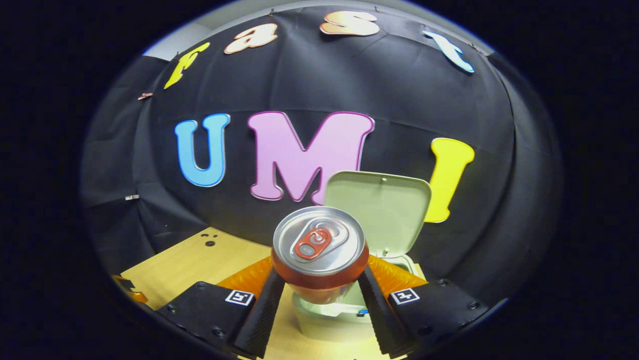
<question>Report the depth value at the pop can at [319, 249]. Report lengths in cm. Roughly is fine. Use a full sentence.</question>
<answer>The estimated depth of the pop can at [319, 249] from the camera is 8 centimetres.</answer>
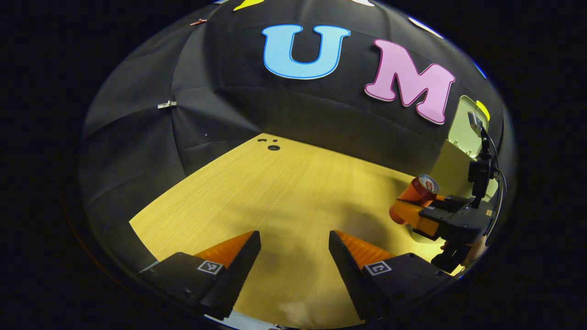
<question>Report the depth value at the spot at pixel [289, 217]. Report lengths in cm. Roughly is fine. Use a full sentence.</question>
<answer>The estimated depth of the spot at pixel [289, 217] from the camera is 33 centimetres.</answer>
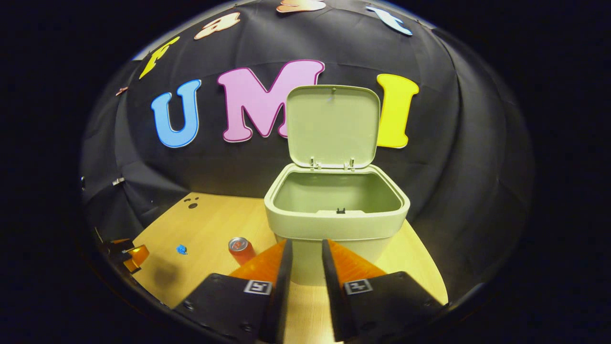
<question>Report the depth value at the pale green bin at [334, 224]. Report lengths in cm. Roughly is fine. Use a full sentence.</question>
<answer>The estimated depth of the pale green bin at [334, 224] from the camera is 16 centimetres.</answer>
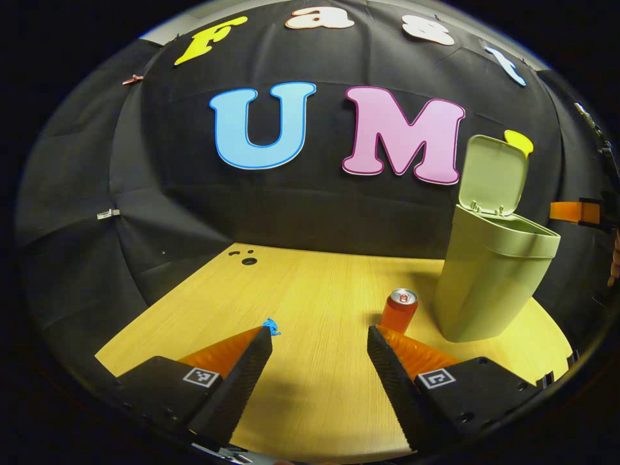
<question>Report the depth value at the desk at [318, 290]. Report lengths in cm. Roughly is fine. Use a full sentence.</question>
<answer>The estimated depth of the desk at [318, 290] from the camera is 53 centimetres.</answer>
